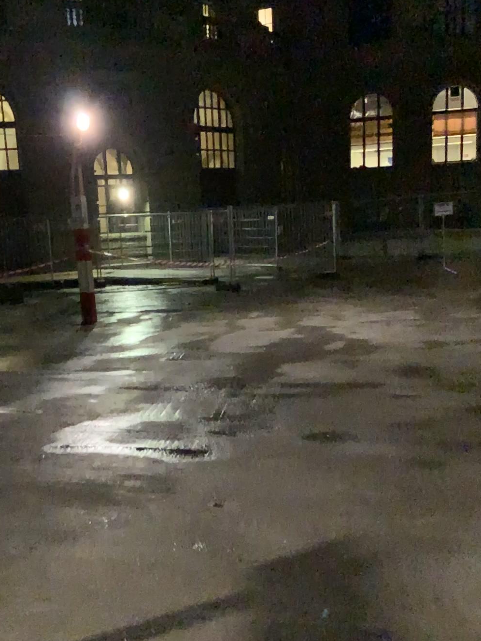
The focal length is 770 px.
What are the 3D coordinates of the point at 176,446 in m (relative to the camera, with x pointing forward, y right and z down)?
(4.63, -0.38, 0.77)

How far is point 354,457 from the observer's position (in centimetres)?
429

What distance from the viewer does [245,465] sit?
4221 mm

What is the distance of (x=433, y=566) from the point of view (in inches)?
111

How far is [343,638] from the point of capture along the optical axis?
2332 mm

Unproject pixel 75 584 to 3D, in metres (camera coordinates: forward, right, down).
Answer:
(2.75, -0.60, 0.97)

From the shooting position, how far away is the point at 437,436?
4.65 m

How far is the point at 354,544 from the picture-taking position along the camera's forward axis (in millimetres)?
3052

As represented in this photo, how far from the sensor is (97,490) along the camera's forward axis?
384cm

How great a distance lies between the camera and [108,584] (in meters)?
2.74

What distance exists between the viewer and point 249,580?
8.99 ft
